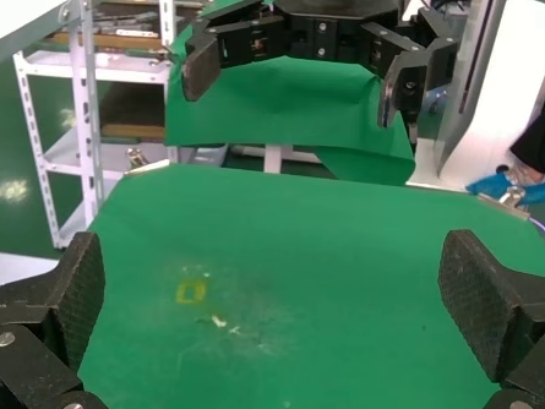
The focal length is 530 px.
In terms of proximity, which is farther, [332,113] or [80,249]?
[332,113]

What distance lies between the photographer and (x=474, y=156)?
70.53 inches

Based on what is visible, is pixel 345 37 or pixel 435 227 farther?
pixel 435 227

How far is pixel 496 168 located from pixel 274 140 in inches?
34.84

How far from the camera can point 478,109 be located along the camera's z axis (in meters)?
1.704

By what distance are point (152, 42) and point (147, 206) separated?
828mm

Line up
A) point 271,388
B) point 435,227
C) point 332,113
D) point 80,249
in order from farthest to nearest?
point 332,113
point 435,227
point 271,388
point 80,249

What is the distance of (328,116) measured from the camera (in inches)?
50.20

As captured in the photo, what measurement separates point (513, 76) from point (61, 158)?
1.368 meters

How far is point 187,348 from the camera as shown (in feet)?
1.636

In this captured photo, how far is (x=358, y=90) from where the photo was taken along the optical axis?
4.043 ft

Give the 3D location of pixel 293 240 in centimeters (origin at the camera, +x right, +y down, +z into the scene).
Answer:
(2.3, 4.4, 64.7)

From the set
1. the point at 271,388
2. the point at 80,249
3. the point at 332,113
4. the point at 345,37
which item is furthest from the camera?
the point at 332,113

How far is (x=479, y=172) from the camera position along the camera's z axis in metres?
1.822

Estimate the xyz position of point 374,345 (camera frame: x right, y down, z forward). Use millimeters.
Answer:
(98, 138, 528)

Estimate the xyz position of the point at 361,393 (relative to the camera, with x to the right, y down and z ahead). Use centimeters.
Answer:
(7.9, 16.9, 48.0)

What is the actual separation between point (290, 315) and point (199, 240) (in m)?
0.151

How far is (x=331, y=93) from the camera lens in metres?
1.242

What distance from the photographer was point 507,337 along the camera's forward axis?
0.410ft

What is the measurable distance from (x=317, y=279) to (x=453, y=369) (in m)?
0.163

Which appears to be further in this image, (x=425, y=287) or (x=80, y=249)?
(x=425, y=287)

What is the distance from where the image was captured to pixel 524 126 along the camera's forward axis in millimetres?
1730

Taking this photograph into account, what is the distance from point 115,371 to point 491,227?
0.505 metres
